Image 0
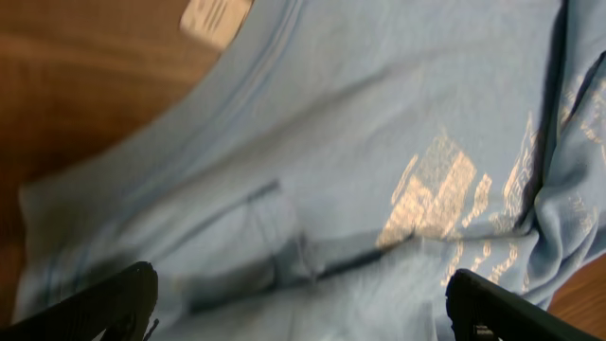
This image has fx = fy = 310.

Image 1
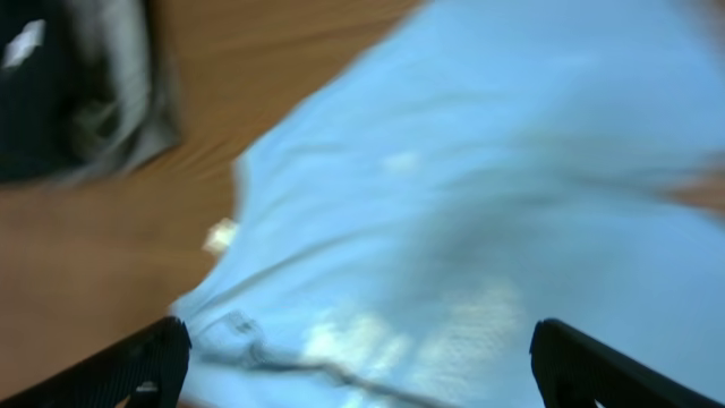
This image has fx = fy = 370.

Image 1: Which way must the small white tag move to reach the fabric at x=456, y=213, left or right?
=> right
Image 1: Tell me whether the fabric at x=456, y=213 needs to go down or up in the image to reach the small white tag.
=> up
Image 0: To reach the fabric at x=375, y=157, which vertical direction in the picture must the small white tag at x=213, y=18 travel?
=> down
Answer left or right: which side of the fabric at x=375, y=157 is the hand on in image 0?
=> left
